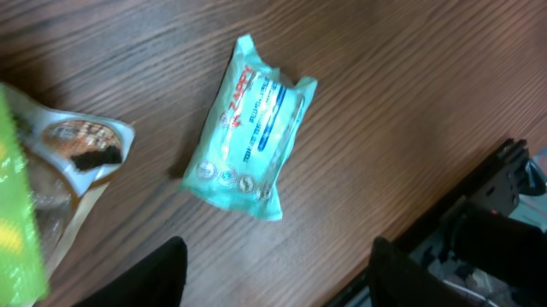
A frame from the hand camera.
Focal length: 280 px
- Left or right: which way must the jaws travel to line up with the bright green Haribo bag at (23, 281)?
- I'm going with left.
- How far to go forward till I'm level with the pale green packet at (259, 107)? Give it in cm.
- Around 11.7 cm to go.
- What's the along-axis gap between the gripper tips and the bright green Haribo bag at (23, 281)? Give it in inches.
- About 0.5 in along the axis.
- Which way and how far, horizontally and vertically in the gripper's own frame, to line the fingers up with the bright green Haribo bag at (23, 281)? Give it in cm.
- The gripper should go 10.9 cm to the left and 3.1 cm down.
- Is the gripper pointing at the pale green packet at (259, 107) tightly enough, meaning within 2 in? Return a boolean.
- true
